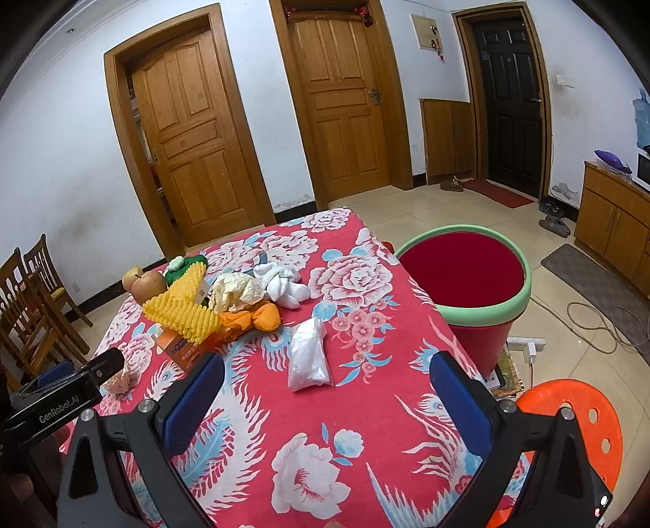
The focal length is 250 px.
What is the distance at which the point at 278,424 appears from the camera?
0.609 ft

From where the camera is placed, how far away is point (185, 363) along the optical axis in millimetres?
238

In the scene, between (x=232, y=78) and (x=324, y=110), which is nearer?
(x=232, y=78)

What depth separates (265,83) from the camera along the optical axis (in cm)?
133.0

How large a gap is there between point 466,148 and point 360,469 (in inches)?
114.41

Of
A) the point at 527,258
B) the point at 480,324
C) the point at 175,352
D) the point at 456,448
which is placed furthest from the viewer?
the point at 527,258

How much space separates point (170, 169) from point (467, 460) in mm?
2377

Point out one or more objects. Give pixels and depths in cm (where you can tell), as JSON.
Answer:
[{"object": "clear plastic bag", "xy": [308, 355]}, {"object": "red bin", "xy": [467, 280], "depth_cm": 45.7}]

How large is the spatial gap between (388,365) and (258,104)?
1884 mm

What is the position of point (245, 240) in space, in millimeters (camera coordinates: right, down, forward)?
(-174, -92, 518)

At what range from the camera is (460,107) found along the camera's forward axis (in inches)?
70.35

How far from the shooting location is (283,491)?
0.136 metres

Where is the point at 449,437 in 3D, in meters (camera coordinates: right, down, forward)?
(0.095, 0.118, 0.147)

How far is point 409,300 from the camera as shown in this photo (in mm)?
276

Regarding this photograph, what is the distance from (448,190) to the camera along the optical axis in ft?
6.672

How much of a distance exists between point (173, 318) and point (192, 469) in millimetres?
150

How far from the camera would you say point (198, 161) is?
1.699 m

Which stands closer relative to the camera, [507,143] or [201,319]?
[201,319]
